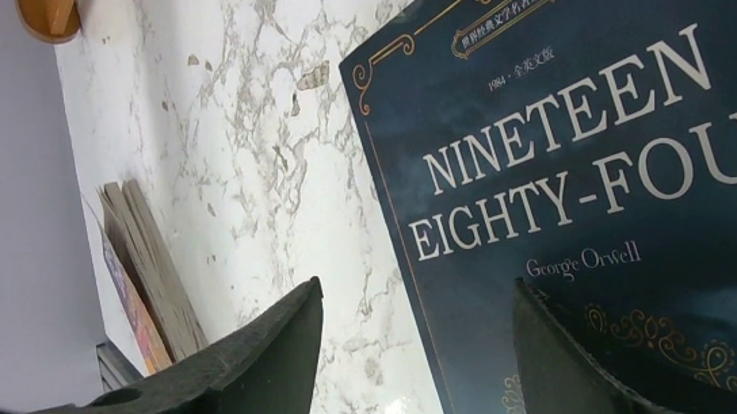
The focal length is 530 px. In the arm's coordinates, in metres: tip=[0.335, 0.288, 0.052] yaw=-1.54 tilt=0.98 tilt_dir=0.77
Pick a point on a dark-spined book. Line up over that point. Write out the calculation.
Dark-spined book: at (608, 117)
Spot straight below the gripper: (469, 276)
Error right in the picture ≈ 0.045 m
Error up in the picture ≈ 0.049 m
Picture right, in the arm's axes = (cos(yaw), sin(yaw)) = (cos(-1.54), sin(-1.54)) = (0.031, -1.000)
Picture up, in the arm's axes = (-sin(yaw), cos(yaw)) = (1.000, 0.031)
Move = error right × picture right + error up × picture up = 0.045 × (0.031, -1.000) + 0.049 × (1.000, 0.031) = (0.050, -0.043) m
Goal = tip + move = (0.335, 0.288) + (0.050, -0.043) = (0.385, 0.245) m
Length of the move = √(0.050² + (-0.043)²) = 0.066 m
Already lined up (within 0.02 m)? 0.066 ≥ 0.02, so no
